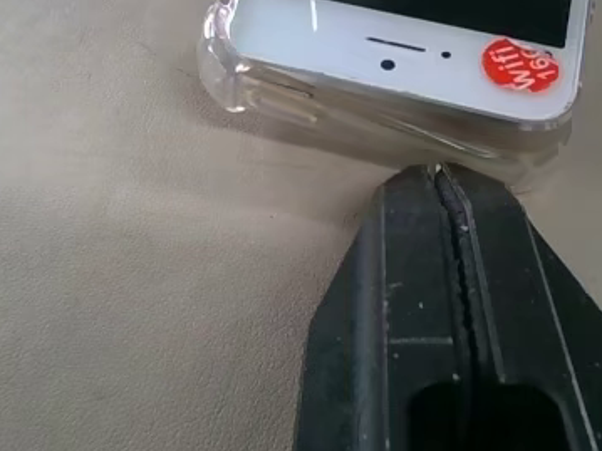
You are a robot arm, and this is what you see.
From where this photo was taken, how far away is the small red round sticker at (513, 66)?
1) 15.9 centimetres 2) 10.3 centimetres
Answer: 2)
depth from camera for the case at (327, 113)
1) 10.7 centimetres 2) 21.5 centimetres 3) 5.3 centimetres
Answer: 1)
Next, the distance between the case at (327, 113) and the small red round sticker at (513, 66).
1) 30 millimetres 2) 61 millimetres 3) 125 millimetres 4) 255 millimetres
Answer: 1)
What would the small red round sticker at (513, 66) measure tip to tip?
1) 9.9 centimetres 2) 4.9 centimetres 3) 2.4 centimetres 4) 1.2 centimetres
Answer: 4)
